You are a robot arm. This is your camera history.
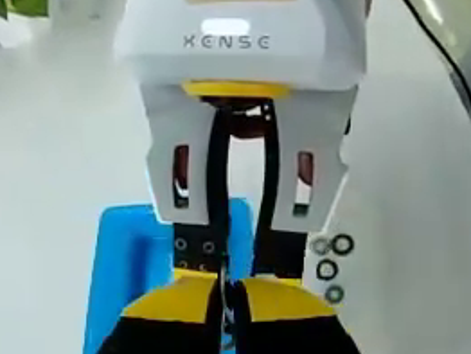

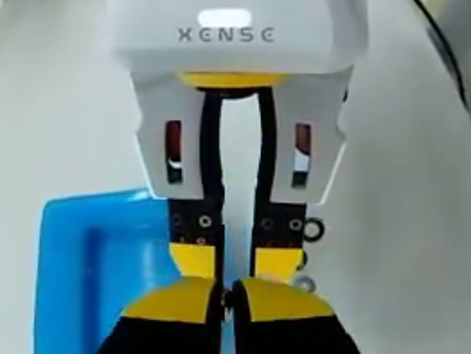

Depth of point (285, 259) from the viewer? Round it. 16 centimetres
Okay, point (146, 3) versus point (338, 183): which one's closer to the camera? point (146, 3)
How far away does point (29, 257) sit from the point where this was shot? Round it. 30 centimetres
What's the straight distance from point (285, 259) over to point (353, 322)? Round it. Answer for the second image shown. 12 centimetres
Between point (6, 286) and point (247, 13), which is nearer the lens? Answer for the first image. point (247, 13)
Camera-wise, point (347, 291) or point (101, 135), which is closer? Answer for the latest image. point (347, 291)
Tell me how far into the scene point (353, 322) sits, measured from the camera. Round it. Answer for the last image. 24 centimetres
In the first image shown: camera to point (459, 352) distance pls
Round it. 23 centimetres
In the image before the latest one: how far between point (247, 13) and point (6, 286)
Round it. 38 centimetres
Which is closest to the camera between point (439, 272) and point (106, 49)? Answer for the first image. point (439, 272)
